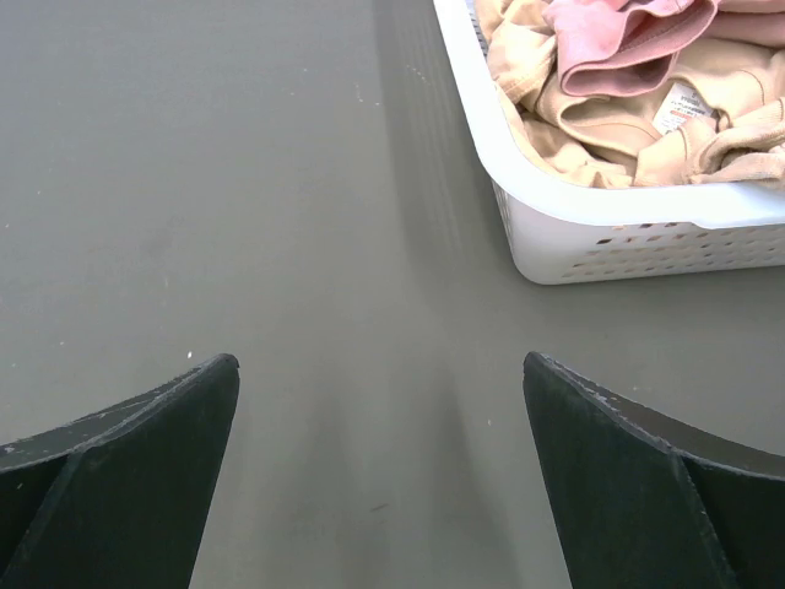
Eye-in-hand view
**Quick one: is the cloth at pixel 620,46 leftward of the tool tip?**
no

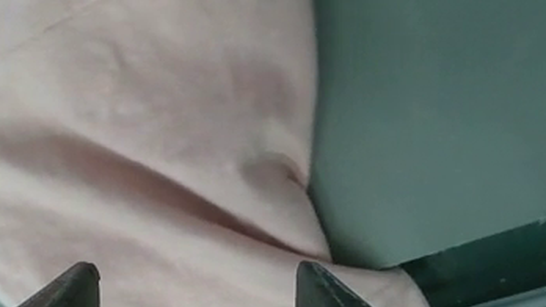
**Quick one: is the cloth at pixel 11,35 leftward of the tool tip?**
yes

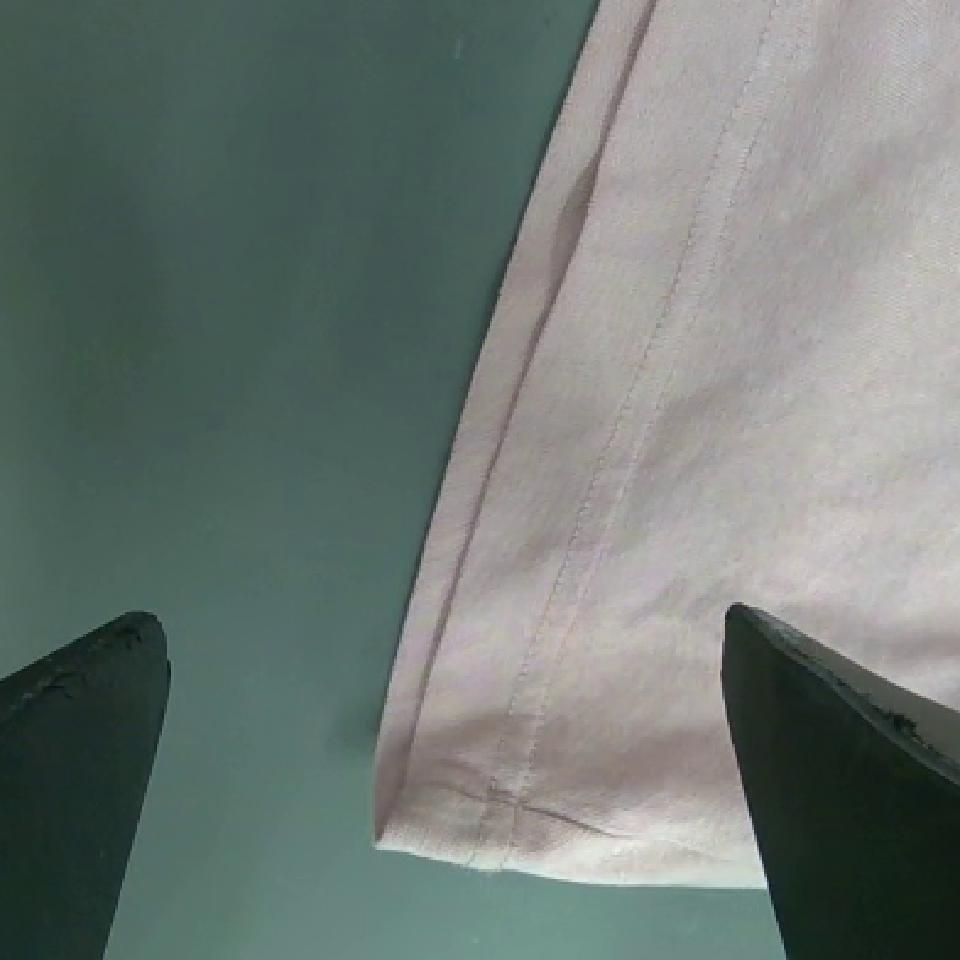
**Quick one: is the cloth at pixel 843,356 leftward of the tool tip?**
no

